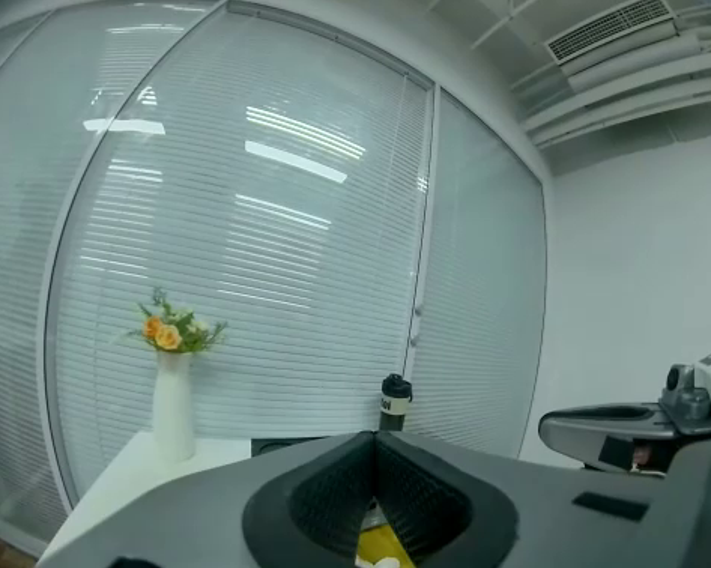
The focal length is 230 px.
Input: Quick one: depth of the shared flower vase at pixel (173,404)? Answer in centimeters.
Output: 34.5 centimeters
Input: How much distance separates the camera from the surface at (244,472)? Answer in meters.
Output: 0.054 meters
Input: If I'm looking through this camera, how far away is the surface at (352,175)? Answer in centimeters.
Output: 72.7 centimeters
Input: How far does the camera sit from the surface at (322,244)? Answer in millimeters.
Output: 656 millimeters
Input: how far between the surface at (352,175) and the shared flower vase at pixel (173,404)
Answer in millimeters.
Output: 783 millimeters
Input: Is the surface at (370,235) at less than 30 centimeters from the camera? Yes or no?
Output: no
